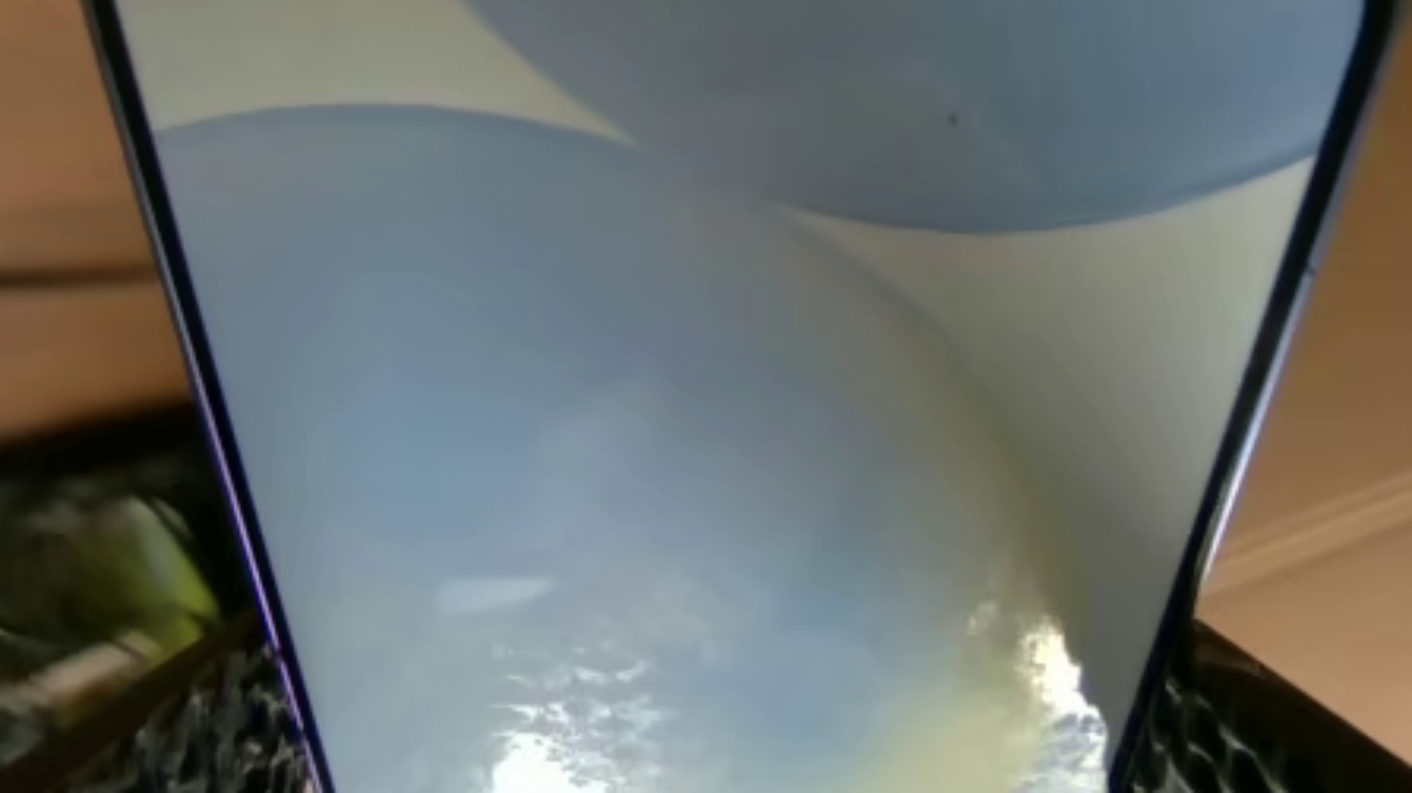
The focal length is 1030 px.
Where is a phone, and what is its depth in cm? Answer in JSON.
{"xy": [740, 169], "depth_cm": 6.4}
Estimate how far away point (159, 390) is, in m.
0.455
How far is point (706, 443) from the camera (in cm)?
7.3
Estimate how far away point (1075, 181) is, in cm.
6.3
